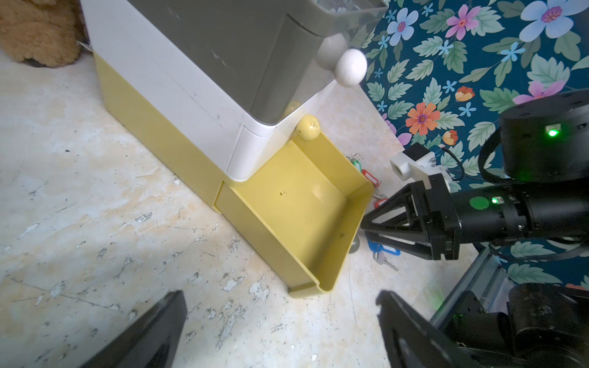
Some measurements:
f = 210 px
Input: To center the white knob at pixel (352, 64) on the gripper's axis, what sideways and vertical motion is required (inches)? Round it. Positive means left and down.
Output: [-2, -4]
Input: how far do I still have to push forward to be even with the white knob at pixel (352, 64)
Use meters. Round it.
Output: 0.14
